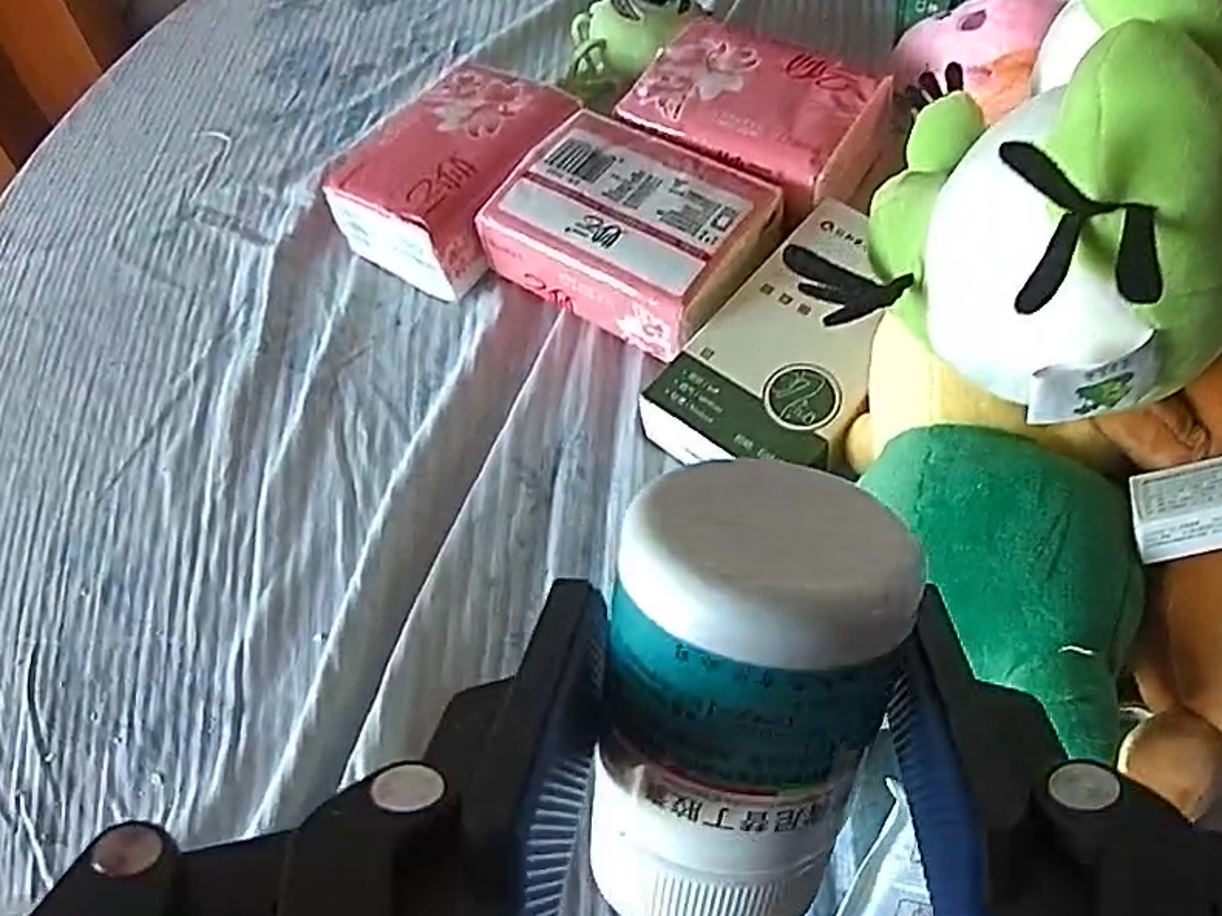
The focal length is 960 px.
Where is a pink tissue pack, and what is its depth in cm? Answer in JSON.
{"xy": [621, 224], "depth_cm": 40.0}
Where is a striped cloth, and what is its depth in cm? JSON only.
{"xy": [209, 504], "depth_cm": 38.7}
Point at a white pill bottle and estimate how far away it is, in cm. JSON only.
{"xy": [767, 593], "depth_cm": 9.1}
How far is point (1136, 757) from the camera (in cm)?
26.4
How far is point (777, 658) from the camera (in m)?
0.090
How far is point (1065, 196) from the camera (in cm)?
21.6
